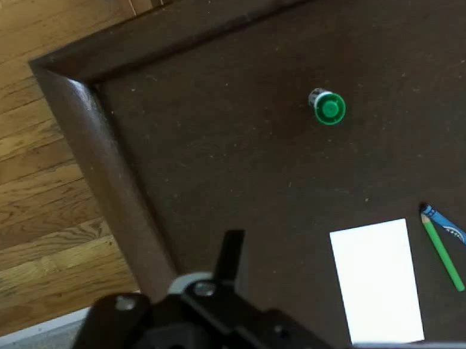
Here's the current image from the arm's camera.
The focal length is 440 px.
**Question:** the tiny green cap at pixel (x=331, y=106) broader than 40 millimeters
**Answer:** No.

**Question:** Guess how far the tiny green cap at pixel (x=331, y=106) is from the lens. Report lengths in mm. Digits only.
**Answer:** 261

